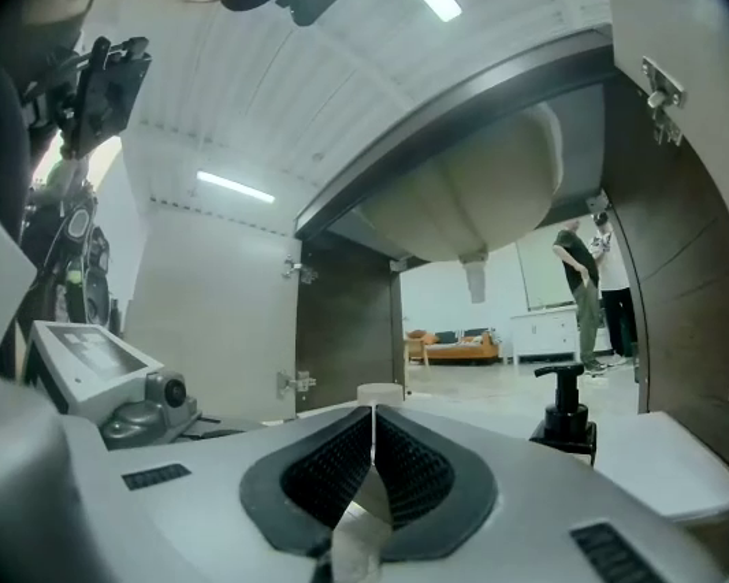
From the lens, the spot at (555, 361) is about two hundred twenty-nine centimetres away.
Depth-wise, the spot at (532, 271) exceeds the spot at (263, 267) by two hundred sixty-five centimetres.
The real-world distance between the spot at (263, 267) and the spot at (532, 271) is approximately four hundred twenty-two centimetres.
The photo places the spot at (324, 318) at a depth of fifty-seven centimetres.
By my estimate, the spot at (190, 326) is thirty-three centimetres from the camera.
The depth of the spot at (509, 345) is three hundred sixteen centimetres.
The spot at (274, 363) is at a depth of forty-three centimetres.
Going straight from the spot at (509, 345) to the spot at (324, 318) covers three hundred eighty-five centimetres.
